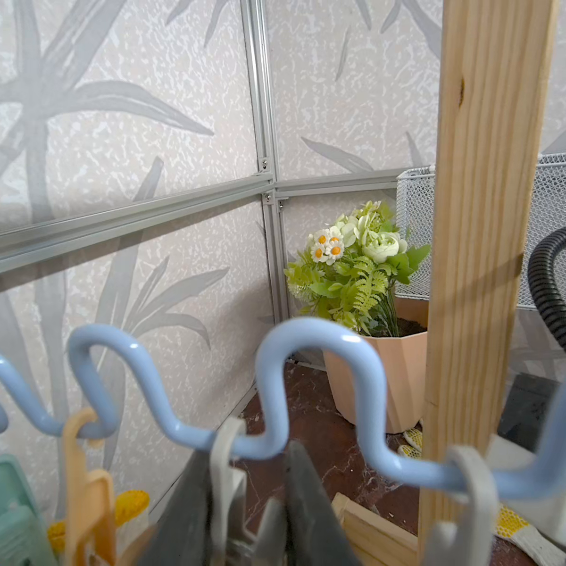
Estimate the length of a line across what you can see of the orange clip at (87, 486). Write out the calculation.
Physical size ~ 1.2 cm
Edge pixels: (66, 487), (112, 486)
Size in pixels = sqrt((112 - 66)**2 + (487 - 486)**2) = 46 px
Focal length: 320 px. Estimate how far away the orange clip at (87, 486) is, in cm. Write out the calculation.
Depth = focal length * physical size / size in pixels = 320 * 1.2 / 46 = 8.3 cm
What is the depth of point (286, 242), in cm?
70.9
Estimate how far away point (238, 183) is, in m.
0.550
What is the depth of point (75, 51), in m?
0.346
